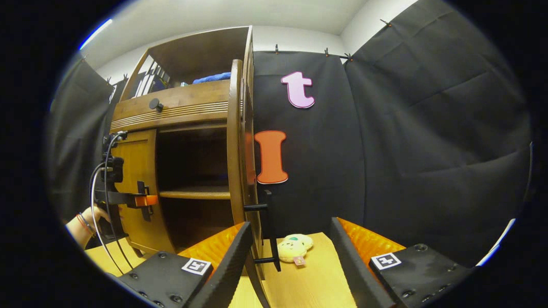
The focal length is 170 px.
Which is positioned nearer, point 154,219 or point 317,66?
point 154,219

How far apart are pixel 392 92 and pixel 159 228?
130.2 centimetres

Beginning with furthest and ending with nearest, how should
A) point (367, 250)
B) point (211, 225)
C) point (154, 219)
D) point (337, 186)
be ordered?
point (337, 186) > point (211, 225) > point (154, 219) > point (367, 250)

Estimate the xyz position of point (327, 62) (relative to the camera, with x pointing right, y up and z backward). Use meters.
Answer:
(0.405, 0.815, -1.061)

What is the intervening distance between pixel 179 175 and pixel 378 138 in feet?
3.75

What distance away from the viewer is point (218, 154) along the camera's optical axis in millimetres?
792

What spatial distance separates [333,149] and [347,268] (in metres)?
0.94

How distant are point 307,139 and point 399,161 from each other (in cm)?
54.9

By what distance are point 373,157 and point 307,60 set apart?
930 millimetres

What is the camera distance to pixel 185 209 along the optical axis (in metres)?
0.74

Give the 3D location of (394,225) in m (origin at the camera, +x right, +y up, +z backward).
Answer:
(0.635, -0.440, -0.628)

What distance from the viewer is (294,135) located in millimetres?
958

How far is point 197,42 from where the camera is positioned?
63.0 centimetres

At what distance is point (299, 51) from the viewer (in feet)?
3.53

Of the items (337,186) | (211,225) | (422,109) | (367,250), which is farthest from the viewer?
(337,186)

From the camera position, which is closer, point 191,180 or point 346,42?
point 191,180

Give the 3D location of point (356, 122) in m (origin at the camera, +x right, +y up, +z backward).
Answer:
(0.533, 0.231, -0.961)

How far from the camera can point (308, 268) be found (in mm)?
506

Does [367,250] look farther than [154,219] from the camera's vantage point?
No

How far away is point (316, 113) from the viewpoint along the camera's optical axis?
976 mm

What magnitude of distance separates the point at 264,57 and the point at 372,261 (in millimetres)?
1330

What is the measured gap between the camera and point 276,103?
0.97m

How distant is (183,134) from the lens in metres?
0.53
